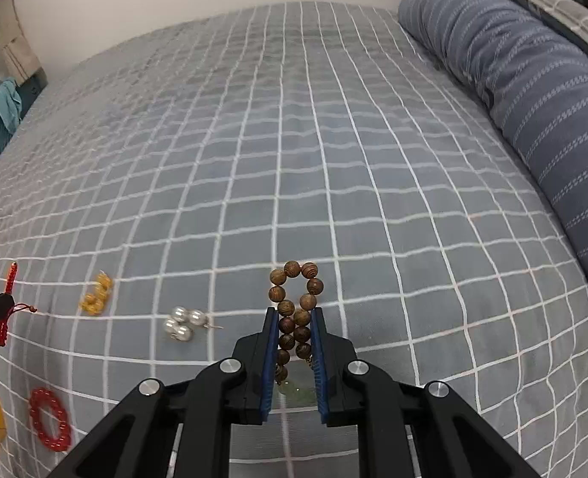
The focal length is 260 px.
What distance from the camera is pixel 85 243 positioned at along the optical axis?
22.8 cm

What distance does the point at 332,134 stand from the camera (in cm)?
30.1

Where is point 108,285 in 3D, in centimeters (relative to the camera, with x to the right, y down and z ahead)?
(-17.2, 4.0, 19.6)

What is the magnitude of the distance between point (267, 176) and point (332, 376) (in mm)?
223

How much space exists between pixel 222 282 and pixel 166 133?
0.877 ft

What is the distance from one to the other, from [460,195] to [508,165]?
147mm

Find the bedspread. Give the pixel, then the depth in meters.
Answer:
(290,145), 0.292 meters

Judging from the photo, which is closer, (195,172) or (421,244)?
(421,244)

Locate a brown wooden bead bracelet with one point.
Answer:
(296, 299)

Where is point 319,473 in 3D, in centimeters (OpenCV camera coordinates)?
(1.6, 15.3, 12.0)

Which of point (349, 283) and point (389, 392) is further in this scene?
point (349, 283)

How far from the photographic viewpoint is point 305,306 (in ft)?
0.378

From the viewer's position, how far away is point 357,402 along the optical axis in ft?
0.201

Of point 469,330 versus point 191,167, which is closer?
point 469,330

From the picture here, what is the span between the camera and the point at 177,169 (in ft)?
0.923

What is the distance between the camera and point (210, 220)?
0.233 metres

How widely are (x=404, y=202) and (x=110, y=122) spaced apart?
1.741 ft

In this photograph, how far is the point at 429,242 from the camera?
0.679 ft

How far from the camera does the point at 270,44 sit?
507mm
